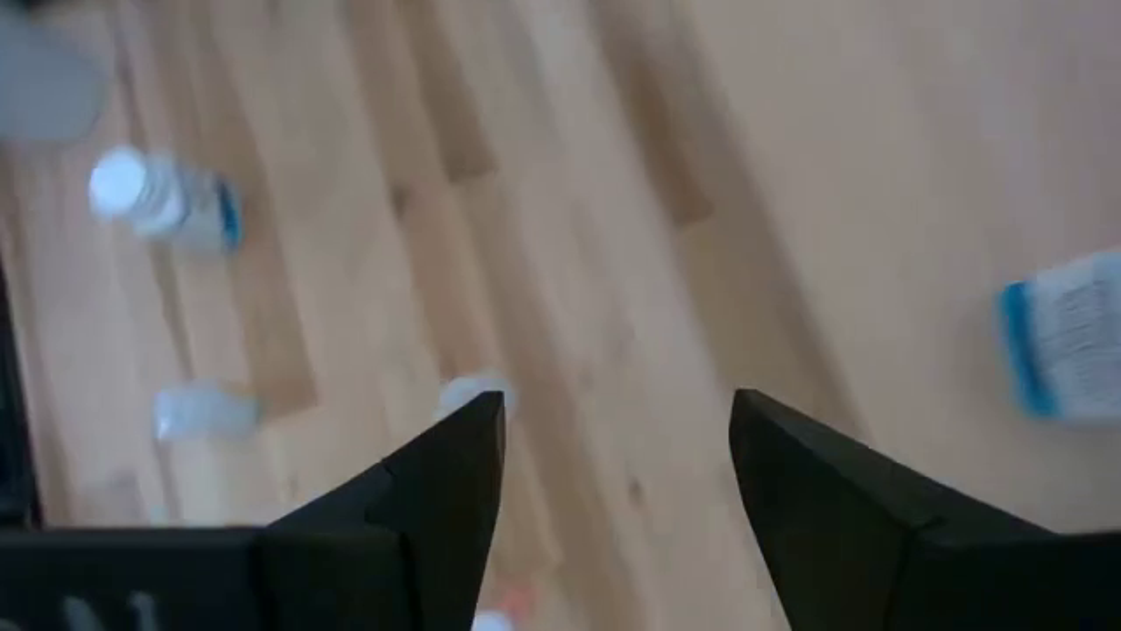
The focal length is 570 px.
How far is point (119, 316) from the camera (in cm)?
43.0
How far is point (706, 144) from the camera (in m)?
0.378
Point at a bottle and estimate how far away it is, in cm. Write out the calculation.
Position in the image: (149, 191)
Opposite edges: (158, 239), (177, 161)
Span in the image = sqrt((177 - 158)^2 + (239 - 161)^2) = 80 px
True span ≈ 5.2 cm
Depth = focal length * true span / span in the image = 570 * 5.2 / 80 = 37.0 cm
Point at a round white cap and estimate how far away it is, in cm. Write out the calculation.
Position in the image: (118, 177)
Opposite edges: (119, 148), (119, 216)
Span in the image = 216 - 148 = 68 px
True span ≈ 4.2 cm
Depth = focal length * true span / span in the image = 570 * 4.2 / 68 = 35.2 cm
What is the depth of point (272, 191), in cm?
42.4
